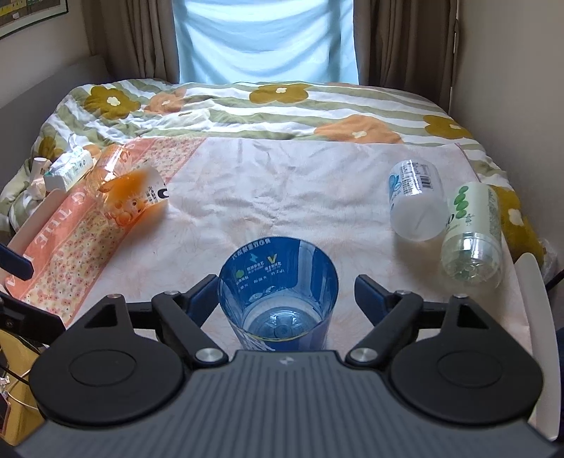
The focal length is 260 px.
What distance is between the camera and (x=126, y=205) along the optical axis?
10.41 inches

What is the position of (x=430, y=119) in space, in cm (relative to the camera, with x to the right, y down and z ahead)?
(57.3, -38.1, 87.8)

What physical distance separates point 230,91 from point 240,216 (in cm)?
101.1

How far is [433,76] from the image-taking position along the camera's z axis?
3.708ft

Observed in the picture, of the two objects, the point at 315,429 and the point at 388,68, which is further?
the point at 388,68

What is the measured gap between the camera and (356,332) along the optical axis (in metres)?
0.190

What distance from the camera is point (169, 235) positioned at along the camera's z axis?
0.907ft

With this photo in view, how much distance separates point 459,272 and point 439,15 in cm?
144.4

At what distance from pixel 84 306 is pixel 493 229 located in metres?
0.405

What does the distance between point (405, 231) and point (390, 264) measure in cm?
3.8

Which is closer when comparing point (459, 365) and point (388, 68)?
point (459, 365)

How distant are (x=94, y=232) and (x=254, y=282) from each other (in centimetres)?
27.6

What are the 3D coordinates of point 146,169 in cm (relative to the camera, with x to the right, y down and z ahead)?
(-16.5, -5.6, 28.0)

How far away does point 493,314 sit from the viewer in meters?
0.173

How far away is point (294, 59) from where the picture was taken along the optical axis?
54.16 inches

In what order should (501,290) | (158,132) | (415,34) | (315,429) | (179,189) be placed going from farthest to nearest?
(415,34), (158,132), (179,189), (501,290), (315,429)

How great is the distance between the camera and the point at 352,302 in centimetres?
20.9

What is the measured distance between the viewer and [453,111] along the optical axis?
1.124m

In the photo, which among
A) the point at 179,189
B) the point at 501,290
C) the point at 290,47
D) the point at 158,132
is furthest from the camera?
the point at 290,47

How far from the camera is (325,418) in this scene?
0.038m

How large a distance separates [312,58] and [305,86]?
17.53 inches

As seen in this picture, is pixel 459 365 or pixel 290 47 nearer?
pixel 459 365

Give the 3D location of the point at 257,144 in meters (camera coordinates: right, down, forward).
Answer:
(-0.044, -0.115, 0.410)
